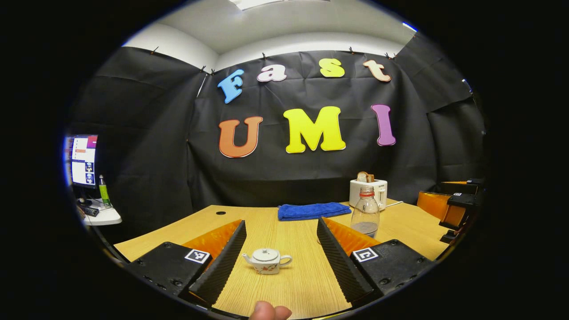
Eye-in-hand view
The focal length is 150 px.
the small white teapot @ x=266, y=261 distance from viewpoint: 0.213 m
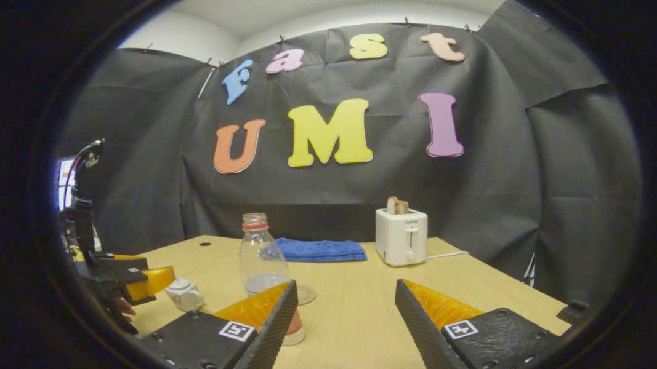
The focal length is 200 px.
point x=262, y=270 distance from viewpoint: 0.199 m
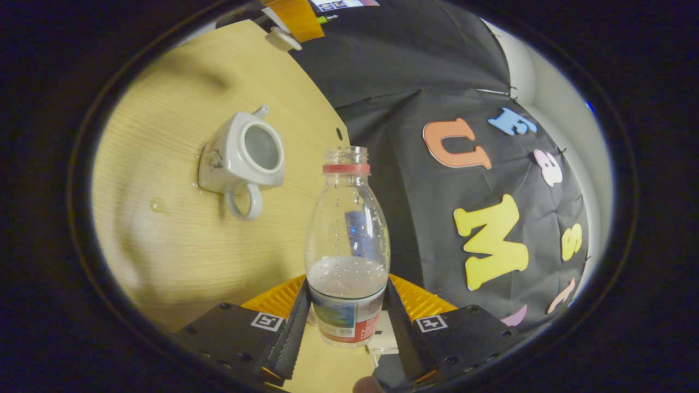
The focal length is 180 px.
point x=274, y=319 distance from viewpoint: 0.062 m
